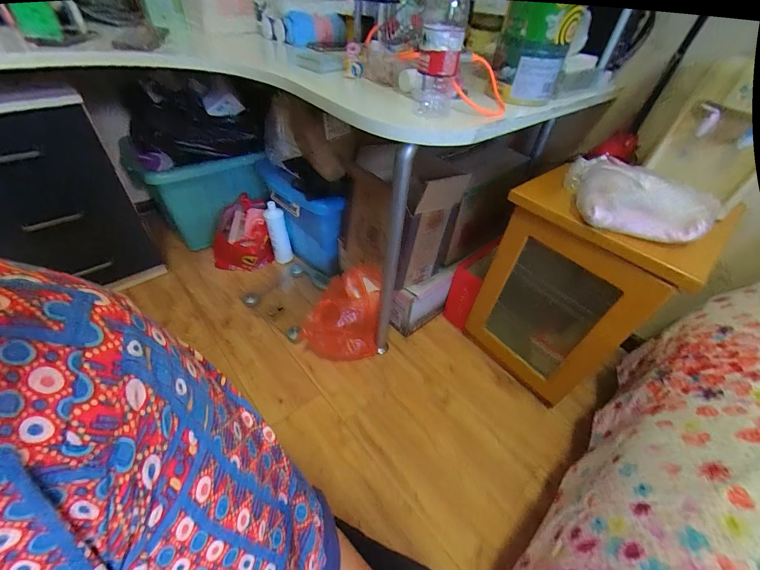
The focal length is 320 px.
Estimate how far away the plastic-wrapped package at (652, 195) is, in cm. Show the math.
Edge pixels: (565, 177), (715, 222)
True span ≈ 31.4 cm
Span in the image = √((715 - 565)² + (222 - 177)²) = 157 px
Distance = focal length · true span / span in the image = 320 · 31.4 / 157 = 64.0 cm
